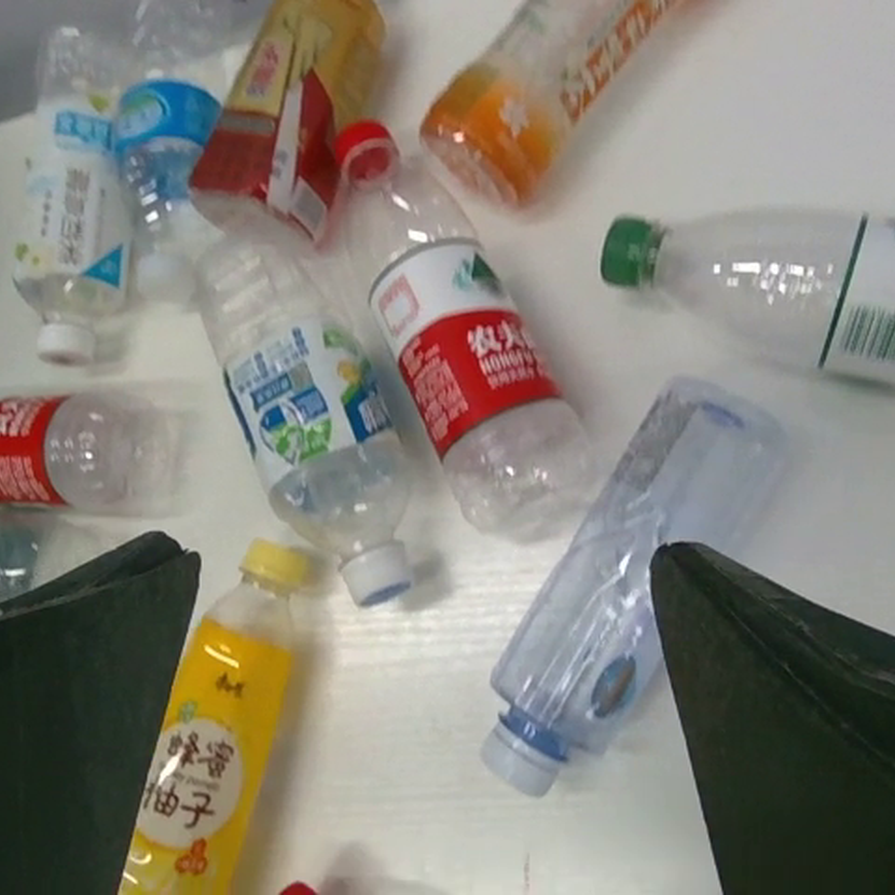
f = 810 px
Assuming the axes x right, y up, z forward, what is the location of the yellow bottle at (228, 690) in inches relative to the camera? -3.6, -4.4, 14.2
